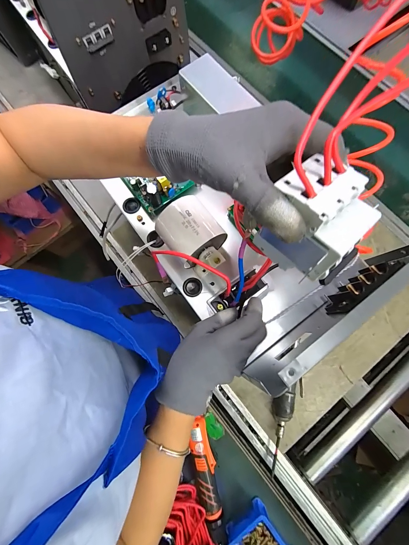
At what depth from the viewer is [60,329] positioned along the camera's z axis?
8.65 inches

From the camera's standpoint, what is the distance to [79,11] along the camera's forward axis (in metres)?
0.362

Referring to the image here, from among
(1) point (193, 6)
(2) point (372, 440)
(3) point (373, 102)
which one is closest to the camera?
(3) point (373, 102)

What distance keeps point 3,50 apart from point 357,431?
1.646 meters

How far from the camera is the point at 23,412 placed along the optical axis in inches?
5.90

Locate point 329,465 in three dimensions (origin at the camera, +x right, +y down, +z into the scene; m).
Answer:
(0.290, 0.451, 0.536)

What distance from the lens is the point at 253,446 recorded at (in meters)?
0.528

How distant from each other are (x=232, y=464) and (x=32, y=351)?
54.5 centimetres

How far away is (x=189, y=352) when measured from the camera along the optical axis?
0.271m

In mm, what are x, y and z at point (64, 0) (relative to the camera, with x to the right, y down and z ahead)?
(-211, -409, 346)

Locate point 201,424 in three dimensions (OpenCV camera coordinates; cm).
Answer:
(-0.7, 32.4, 49.0)

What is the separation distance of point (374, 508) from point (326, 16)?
135.3cm

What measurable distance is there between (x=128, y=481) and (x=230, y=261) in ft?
0.907

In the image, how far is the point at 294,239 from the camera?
0.157 m

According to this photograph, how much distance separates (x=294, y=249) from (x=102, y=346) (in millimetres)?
225

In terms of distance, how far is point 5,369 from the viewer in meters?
0.155

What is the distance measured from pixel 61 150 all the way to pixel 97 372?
0.224 m

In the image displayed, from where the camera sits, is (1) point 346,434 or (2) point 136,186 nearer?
(2) point 136,186

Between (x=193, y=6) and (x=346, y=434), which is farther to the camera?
(x=193, y=6)

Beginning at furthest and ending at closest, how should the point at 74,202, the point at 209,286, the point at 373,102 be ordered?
1. the point at 74,202
2. the point at 209,286
3. the point at 373,102

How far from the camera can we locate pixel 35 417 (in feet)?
0.502

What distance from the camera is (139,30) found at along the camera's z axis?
42.5 centimetres

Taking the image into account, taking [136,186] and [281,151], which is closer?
[281,151]
